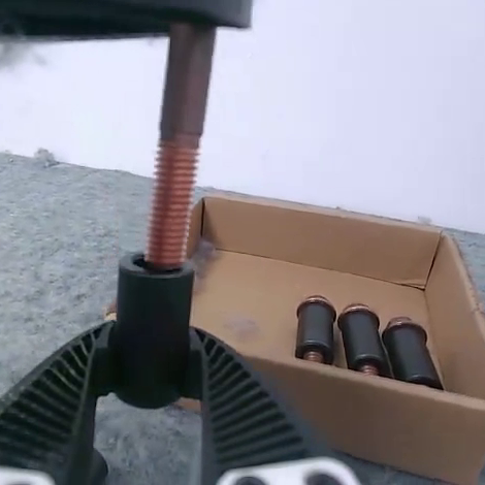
Measure longest side of the bolt. -> I'd say 5.5 centimeters.
Which has more distance from the camera: the box or the sleeve? -> It would be the box.
